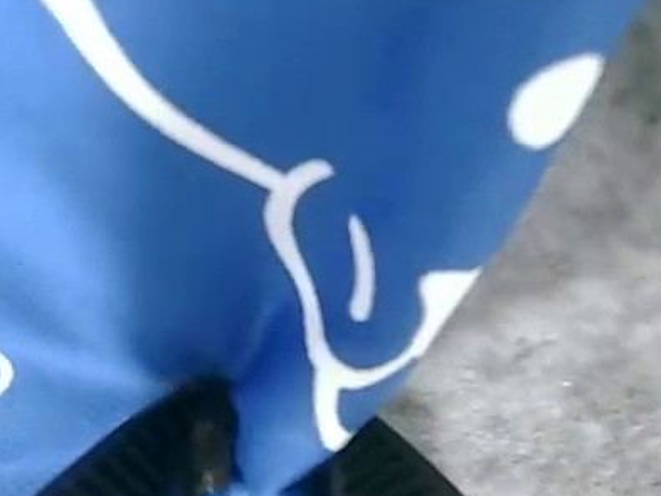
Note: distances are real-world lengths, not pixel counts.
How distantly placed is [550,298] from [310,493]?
0.04m

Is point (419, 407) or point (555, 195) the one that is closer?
point (555, 195)

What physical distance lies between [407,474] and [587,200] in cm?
4.3

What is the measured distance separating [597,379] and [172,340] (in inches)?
2.72

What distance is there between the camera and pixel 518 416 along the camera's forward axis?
0.438 ft

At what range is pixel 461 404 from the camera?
13.0cm

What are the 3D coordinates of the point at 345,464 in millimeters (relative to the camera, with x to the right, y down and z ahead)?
(2, 31, 107)

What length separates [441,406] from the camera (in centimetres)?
13.1

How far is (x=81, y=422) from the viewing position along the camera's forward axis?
0.12 m

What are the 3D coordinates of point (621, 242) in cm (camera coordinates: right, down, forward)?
(3.9, -0.1, 10.6)

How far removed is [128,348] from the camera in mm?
112

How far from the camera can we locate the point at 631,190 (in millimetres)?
99

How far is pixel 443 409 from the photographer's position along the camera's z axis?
131mm

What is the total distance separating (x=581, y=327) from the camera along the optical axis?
4.62 inches

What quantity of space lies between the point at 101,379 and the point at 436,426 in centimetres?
5.8

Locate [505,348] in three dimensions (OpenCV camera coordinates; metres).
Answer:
(0.027, 0.016, 0.120)

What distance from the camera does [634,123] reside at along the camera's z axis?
0.304ft

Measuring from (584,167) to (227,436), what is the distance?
0.211 ft
